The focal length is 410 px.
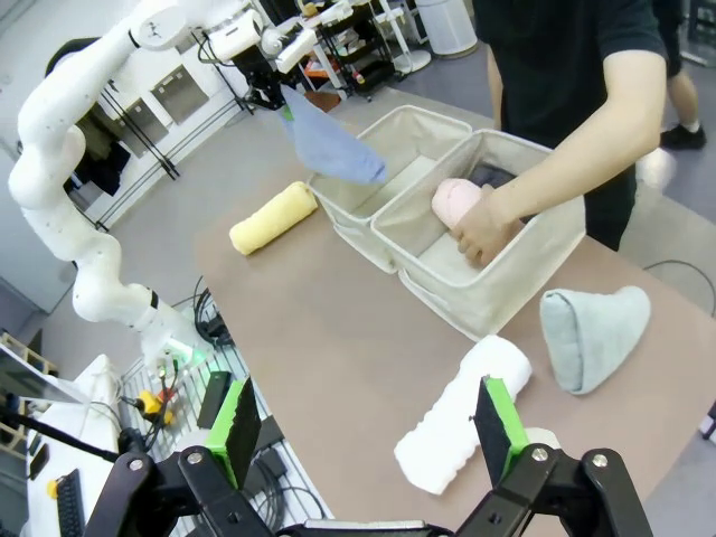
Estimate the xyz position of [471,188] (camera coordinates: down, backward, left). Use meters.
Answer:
(-0.150, -0.647, -0.188)

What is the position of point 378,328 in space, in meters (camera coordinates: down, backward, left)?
(0.084, -0.686, -0.034)

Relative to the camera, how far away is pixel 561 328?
0.388 m

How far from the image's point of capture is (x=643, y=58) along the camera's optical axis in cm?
37.3

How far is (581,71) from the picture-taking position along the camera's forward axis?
53.7 cm

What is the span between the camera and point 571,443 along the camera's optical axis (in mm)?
449

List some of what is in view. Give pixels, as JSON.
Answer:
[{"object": "white roll", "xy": [464, 415]}]

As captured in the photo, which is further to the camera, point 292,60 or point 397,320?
point 397,320

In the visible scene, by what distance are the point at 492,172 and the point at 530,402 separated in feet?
1.271

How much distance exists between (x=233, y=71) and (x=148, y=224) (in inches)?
68.11

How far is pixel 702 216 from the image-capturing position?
1.345 metres

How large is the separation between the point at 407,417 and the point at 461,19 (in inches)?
128.56

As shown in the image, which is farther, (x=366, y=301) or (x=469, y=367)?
(x=366, y=301)

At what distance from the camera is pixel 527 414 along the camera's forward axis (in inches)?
19.63

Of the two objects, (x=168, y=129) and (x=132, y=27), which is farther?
(x=168, y=129)

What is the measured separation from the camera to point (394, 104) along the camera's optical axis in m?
2.862

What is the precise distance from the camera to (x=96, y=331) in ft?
9.543

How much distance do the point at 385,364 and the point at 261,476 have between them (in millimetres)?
376
